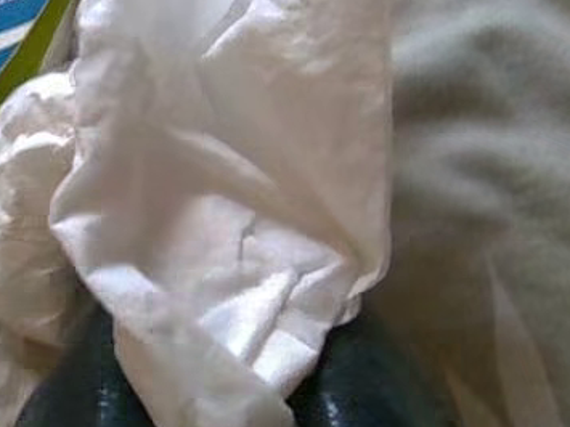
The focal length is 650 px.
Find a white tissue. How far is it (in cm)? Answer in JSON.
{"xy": [220, 207], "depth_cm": 7.6}
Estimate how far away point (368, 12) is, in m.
0.072
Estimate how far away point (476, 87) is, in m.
0.099
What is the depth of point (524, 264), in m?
0.091
